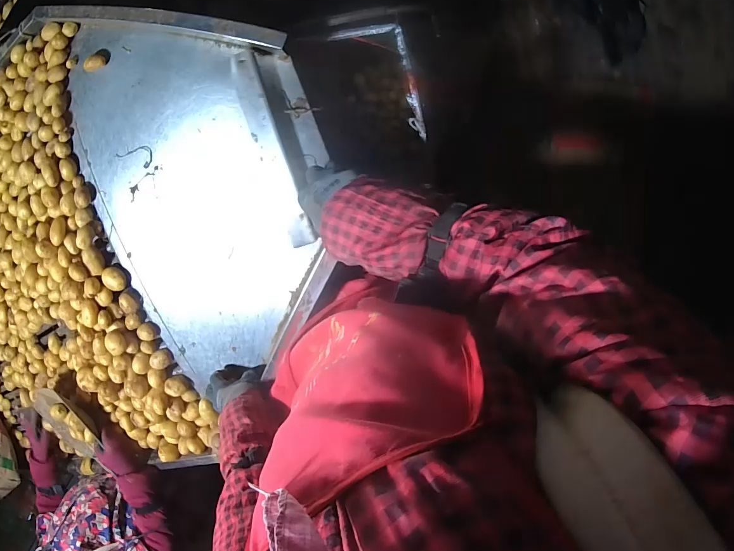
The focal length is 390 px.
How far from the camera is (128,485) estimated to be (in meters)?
0.683

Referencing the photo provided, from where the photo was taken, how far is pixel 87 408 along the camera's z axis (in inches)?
27.83

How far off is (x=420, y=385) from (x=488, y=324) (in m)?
0.104

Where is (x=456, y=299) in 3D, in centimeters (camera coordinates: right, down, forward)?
(8.2, 2.2, 35.4)

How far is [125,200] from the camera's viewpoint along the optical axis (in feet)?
1.903

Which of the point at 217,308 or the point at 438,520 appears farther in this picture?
the point at 217,308

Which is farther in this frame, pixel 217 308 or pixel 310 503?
pixel 217 308

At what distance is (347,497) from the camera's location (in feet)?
0.538

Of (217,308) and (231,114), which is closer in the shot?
(231,114)

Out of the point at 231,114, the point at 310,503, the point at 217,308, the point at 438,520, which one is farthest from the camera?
the point at 217,308

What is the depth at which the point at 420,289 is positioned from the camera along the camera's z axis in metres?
0.394

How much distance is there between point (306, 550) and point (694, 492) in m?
0.160

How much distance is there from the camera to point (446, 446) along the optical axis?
0.163m

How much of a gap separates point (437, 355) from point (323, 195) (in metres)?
0.295

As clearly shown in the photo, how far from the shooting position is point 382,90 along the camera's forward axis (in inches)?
37.88

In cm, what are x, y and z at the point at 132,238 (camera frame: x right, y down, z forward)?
(-42.2, -6.6, 60.6)

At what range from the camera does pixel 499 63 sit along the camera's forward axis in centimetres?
104.4

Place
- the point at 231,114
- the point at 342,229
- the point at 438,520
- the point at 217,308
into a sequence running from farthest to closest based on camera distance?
the point at 217,308
the point at 231,114
the point at 342,229
the point at 438,520

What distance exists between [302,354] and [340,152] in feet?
2.264

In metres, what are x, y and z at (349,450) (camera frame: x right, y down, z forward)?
(-0.010, 0.091, 0.190)

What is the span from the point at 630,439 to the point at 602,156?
127.1 cm

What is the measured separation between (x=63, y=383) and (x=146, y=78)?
72.9 cm

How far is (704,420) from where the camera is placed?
10.2cm
